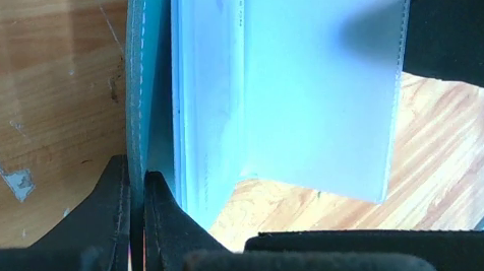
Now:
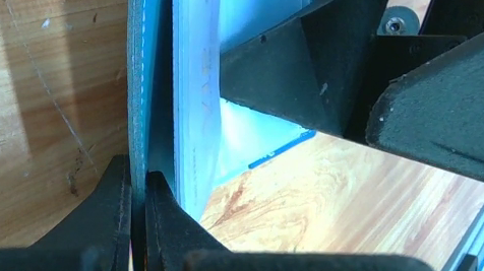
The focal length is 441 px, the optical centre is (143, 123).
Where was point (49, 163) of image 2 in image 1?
[93, 66]
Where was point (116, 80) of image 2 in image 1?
out of view
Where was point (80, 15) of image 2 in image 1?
out of view
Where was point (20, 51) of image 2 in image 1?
out of view
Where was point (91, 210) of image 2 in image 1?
on the gripper
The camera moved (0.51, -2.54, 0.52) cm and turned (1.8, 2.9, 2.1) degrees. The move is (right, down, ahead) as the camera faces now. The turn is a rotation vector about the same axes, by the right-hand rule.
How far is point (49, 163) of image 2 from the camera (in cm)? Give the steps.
Match in image 1: (93, 66)
Lens distortion: small
Without the rotation = (93, 66) rotated by (-1.8, -2.9, -2.1) degrees = (69, 82)
Shift in y = 82 − 163 = -81 px
Pixels from centre = 82 − 123 = -41 px
Depth = (focal length × move down − pixels from centre × move ahead) / shift = (441 × (-2.54) − (-41) × 0.52) / (-81) = (-1120.14 − (-21.32)) / (-81) = -1098.82 / (-81) = 13.6 cm
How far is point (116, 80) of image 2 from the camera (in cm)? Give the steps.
Match in image 1: out of view, so can't triangulate
Estimated depth ≈ 14.7 cm
